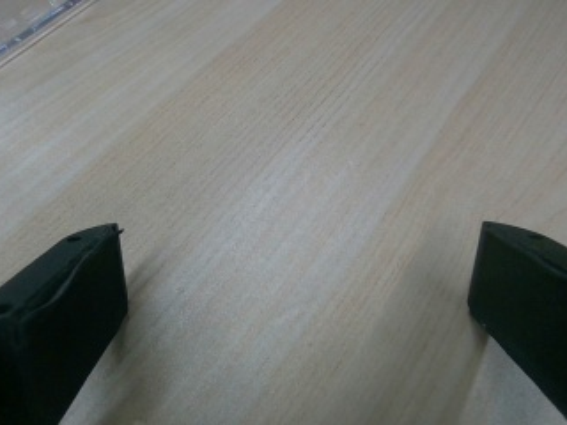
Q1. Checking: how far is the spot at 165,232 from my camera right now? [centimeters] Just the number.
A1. 11.8

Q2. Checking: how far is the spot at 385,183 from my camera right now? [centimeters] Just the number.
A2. 12.9

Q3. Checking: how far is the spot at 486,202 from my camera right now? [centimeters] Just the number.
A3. 12.6

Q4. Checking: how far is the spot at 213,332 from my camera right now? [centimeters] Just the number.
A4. 10.4

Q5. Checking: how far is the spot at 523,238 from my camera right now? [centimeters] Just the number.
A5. 8.1

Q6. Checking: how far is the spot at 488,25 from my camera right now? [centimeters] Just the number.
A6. 17.0

